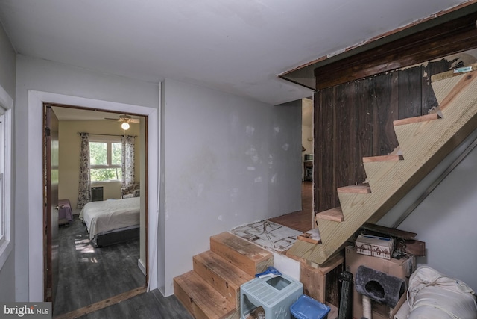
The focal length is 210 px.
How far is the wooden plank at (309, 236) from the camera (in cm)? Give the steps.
Edges: (297, 237), (320, 237)
True size ~ 21.1 cm
Apparent size = 320 - 297 = 23 px
Depth = focal length * true size / apparent size = 210 * 21.1 / 23 = 192.7 cm
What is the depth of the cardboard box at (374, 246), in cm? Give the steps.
Edges: (355, 243), (393, 249)
True size ~ 32.7 cm
Apparent size = sqrt((393 - 355)**2 + (249 - 243)**2) = 38 px
Depth = focal length * true size / apparent size = 210 * 32.7 / 38 = 180.7 cm
